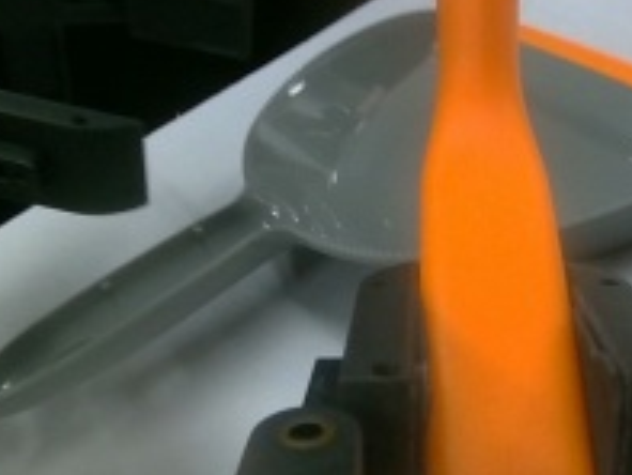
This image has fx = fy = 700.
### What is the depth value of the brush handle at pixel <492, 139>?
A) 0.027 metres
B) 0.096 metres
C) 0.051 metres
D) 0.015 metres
B) 0.096 metres

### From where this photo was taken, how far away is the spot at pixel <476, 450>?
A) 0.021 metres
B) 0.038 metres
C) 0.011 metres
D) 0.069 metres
D) 0.069 metres

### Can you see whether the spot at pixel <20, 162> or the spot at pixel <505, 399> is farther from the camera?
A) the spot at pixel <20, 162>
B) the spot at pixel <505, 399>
A) the spot at pixel <20, 162>

